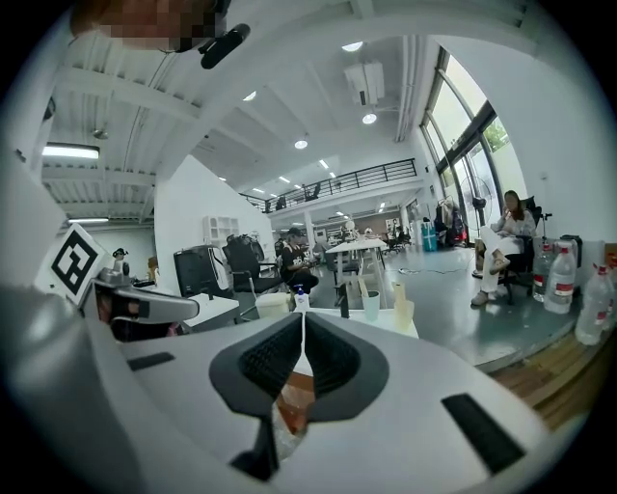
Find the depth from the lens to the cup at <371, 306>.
0.58m
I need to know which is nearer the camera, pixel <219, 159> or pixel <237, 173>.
Pixel <219, 159>
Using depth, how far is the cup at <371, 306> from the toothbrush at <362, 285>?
0.11m
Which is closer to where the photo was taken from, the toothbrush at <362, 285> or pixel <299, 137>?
The toothbrush at <362, 285>
